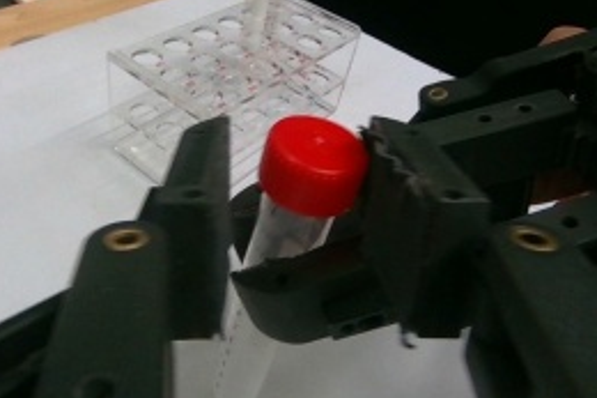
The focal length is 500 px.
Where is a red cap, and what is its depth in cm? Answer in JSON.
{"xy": [315, 157], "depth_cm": 9.8}
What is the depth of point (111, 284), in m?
0.061
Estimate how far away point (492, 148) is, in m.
0.133
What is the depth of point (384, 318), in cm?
11.1
